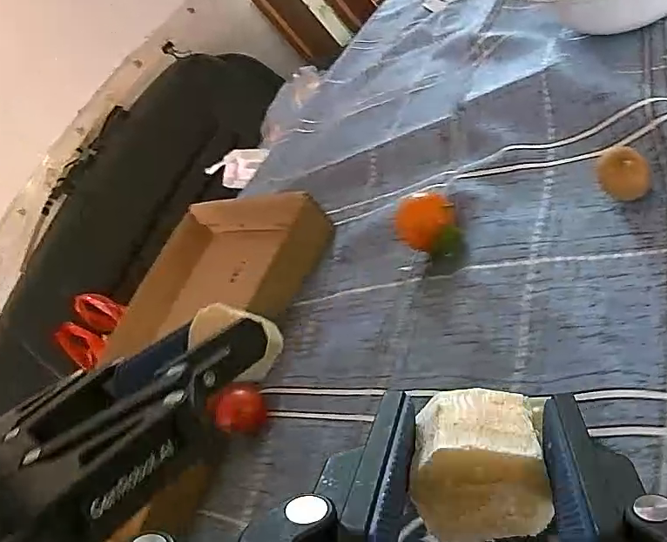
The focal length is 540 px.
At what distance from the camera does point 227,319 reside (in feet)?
0.747

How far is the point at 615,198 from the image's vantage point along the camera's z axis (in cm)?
23.0

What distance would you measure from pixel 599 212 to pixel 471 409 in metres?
0.169

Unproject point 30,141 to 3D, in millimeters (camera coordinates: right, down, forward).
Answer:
(-908, -357, 1352)

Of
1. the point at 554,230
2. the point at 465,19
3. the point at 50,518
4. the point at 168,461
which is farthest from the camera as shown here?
the point at 465,19

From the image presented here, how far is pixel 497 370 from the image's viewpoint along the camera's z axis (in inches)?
8.86

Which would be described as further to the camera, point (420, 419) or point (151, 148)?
point (151, 148)

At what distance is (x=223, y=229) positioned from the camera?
1.736ft

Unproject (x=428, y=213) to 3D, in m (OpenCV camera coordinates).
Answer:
(0.052, -0.032, 0.291)

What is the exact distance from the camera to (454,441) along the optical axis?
4.07 inches

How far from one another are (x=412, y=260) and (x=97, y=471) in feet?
0.746

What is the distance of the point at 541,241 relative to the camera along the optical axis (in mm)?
250

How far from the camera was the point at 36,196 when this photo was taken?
53.30 inches

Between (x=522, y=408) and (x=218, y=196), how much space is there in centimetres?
131.2

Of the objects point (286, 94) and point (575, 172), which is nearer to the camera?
point (575, 172)

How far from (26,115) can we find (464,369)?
1.558m

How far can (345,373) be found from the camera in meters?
0.298

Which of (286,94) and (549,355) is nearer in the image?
(549,355)

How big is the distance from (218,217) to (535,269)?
346 mm

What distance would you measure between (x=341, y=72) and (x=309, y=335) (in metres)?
0.382

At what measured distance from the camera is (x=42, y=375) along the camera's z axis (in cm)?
111.7

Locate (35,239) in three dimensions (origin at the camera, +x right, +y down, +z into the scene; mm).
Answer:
(-840, -83, 1322)

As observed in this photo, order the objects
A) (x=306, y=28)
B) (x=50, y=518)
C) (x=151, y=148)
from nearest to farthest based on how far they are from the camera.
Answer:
(x=50, y=518), (x=151, y=148), (x=306, y=28)
